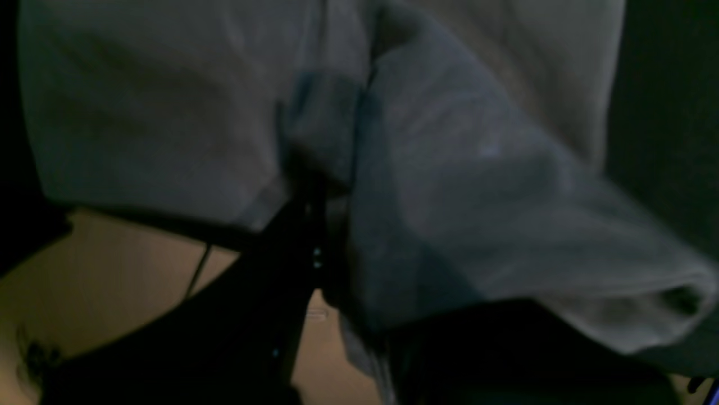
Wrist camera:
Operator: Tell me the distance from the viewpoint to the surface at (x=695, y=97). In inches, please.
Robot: Its depth is about 6.0 inches.
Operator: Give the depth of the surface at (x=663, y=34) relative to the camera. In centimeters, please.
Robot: It's about 14.2 centimeters away.
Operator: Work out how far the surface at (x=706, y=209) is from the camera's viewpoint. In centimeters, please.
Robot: It's about 18.1 centimeters away.
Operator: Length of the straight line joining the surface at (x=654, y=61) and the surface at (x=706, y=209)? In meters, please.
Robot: roughly 0.103 meters
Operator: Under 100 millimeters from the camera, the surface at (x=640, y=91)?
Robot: No
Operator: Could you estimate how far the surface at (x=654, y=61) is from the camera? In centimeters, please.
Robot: 14.7 centimeters, roughly.
